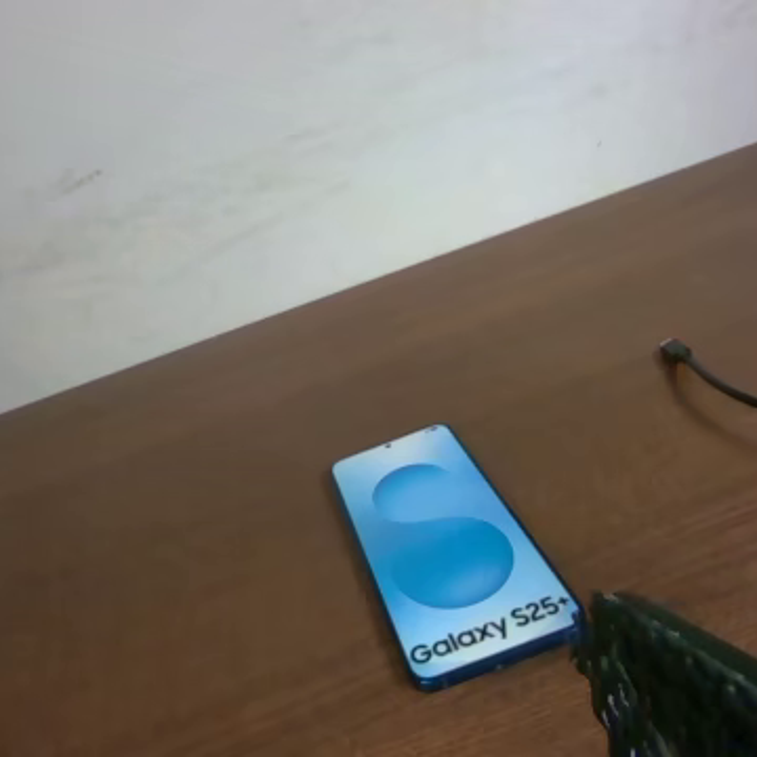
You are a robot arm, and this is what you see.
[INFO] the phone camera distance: 296 mm.
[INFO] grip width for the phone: 76 mm.
